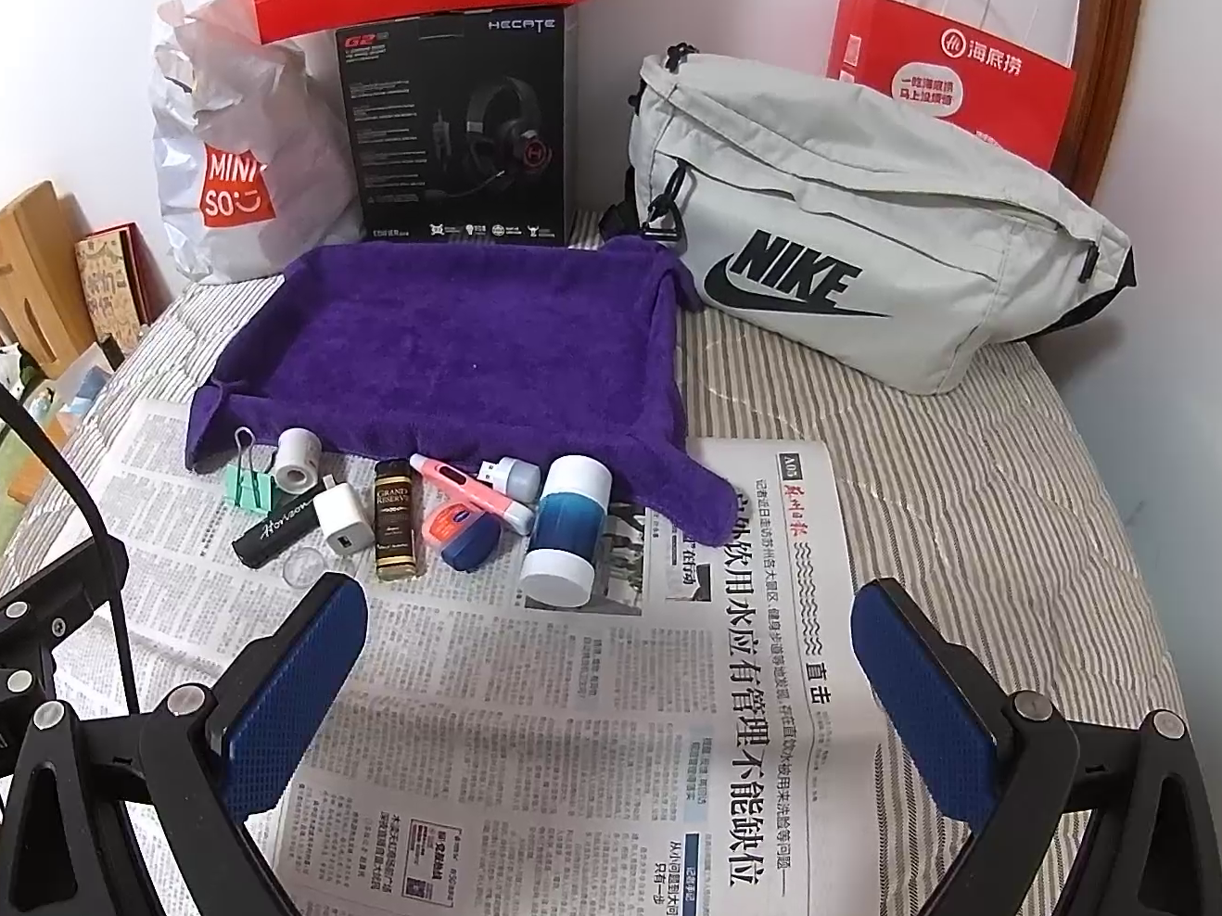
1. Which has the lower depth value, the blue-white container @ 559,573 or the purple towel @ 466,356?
blue-white container
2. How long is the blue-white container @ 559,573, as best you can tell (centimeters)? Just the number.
8.1
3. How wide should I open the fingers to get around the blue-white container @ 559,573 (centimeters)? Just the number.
3.3
